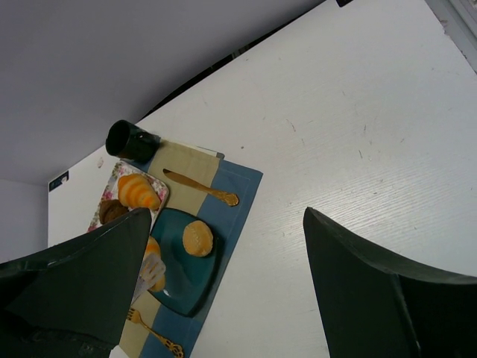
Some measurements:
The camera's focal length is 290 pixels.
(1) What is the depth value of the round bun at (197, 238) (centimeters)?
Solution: 53.9 cm
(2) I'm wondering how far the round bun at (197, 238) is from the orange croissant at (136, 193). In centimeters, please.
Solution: 21.8 cm
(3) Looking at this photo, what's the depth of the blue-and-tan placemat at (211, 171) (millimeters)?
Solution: 624 mm
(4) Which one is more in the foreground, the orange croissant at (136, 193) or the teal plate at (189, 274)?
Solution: The teal plate
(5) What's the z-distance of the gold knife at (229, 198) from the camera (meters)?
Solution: 0.586 m
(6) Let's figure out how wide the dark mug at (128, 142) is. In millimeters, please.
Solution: 80 mm
